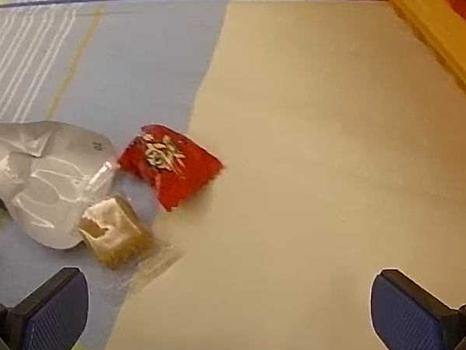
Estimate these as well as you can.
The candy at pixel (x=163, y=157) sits 215 mm from the camera.
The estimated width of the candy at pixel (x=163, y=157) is 30 mm.
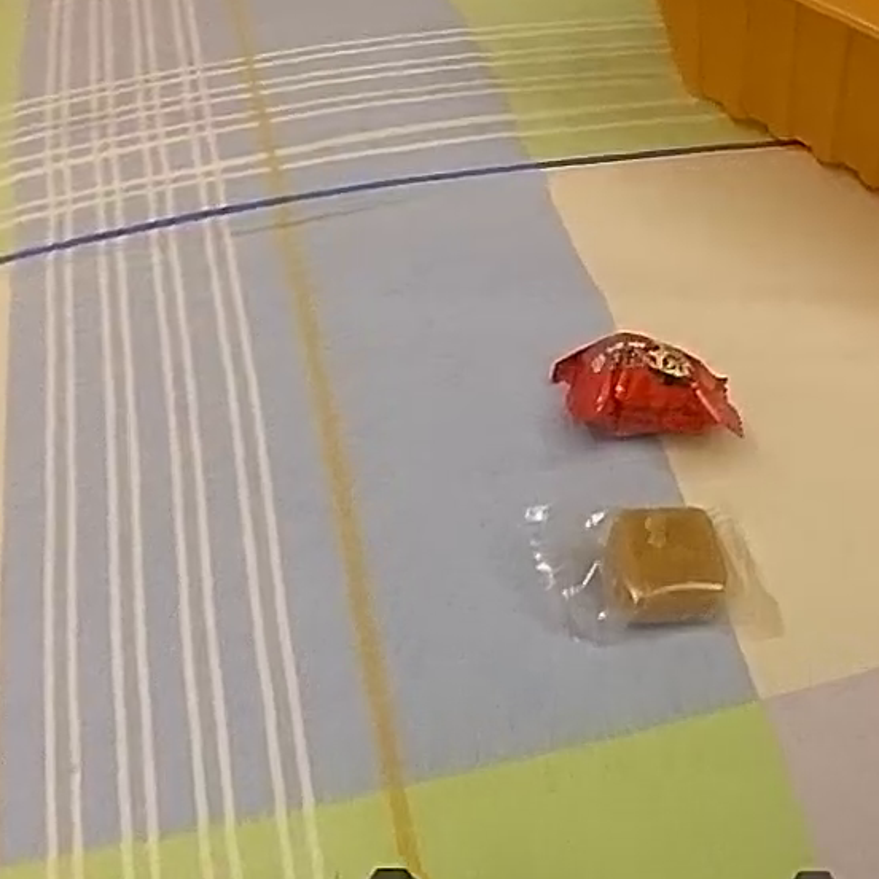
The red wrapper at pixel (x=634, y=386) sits 254 mm from the camera.
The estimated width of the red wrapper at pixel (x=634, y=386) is 21 mm.
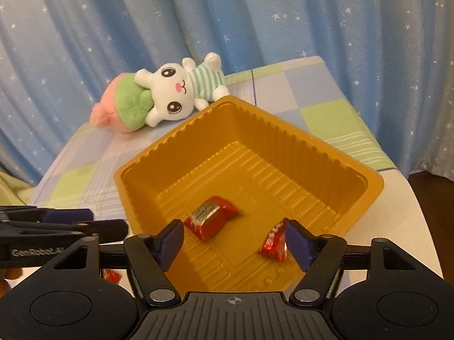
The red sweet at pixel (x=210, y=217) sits 268 mm from the camera.
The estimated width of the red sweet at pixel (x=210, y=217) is 35 mm.
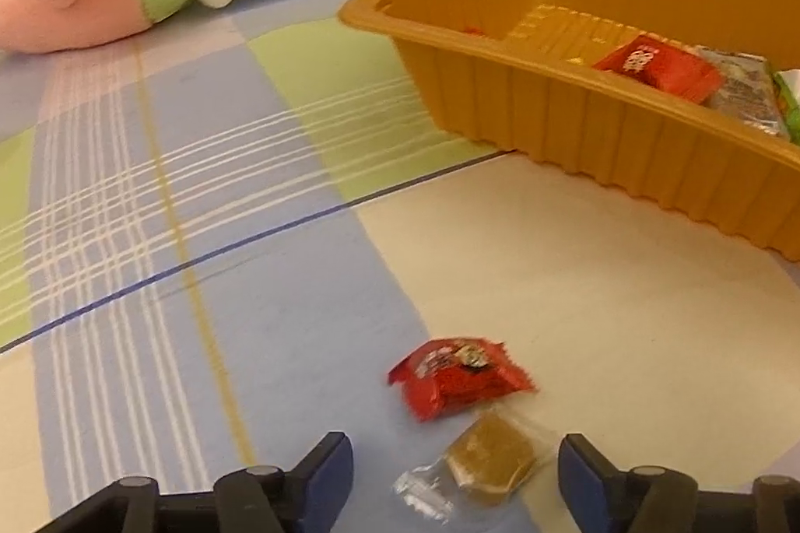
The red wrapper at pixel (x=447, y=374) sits 173 mm from the camera.
